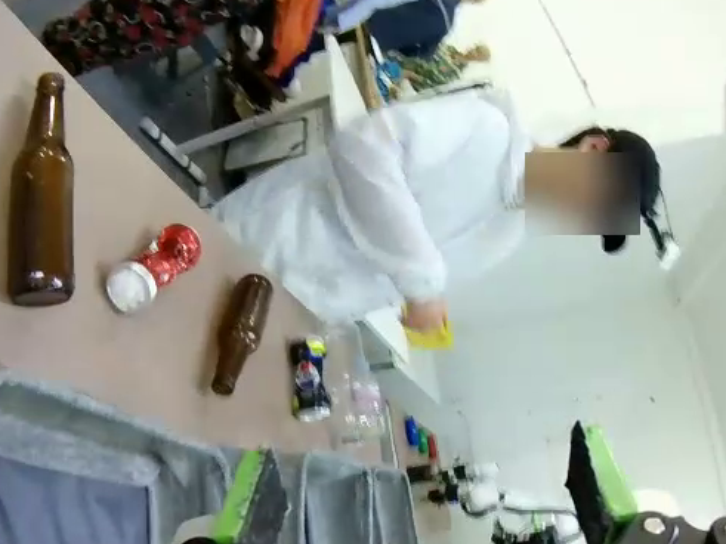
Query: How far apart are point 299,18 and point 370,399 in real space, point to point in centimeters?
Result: about 157 cm
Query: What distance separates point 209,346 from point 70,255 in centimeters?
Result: about 28 cm
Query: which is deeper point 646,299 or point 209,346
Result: point 646,299
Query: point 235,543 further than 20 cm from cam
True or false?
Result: false
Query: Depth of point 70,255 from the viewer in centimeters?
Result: about 36 cm
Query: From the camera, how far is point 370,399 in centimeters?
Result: about 126 cm
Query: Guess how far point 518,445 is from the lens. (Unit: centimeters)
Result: about 371 cm
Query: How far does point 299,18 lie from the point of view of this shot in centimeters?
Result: about 202 cm
